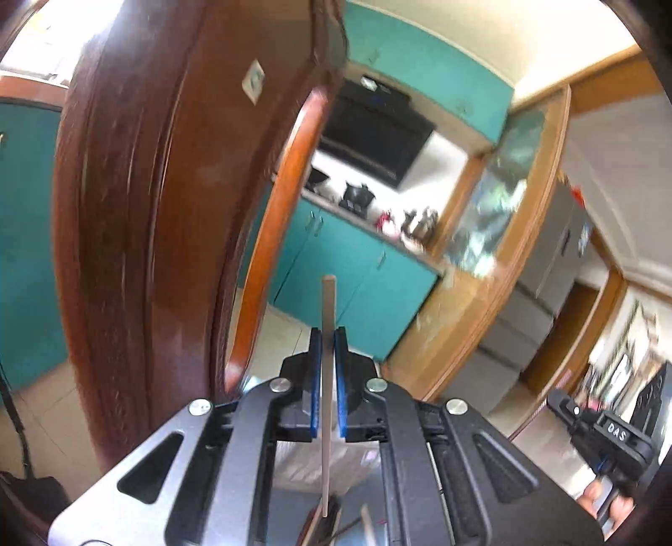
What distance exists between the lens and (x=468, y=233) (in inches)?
57.71

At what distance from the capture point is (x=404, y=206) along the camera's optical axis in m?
1.921

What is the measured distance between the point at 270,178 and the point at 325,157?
1814 millimetres

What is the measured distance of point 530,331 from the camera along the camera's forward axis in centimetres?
138.7

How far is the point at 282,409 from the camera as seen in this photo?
71 millimetres

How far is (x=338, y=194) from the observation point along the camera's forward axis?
1838mm

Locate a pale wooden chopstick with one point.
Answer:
(328,361)

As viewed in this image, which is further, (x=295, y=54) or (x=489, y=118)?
(x=489, y=118)

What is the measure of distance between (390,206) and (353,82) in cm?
99.0

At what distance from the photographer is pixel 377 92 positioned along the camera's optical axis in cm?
145.6

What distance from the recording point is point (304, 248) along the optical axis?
5.093 feet

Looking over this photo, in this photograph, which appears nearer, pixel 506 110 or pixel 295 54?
pixel 295 54

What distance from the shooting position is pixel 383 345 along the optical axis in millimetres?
1665

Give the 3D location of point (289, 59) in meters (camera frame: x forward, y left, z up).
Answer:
(0.140, 0.026, 0.155)

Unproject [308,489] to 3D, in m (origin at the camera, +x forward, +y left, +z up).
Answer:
(0.267, 0.024, -0.306)

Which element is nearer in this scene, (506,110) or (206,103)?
(206,103)

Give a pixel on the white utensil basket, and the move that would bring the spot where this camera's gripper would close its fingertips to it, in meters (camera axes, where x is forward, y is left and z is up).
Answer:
(311,462), offset (0.113, 0.016, -0.190)

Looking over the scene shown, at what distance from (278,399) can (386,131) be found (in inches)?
74.26

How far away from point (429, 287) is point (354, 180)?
0.951 m
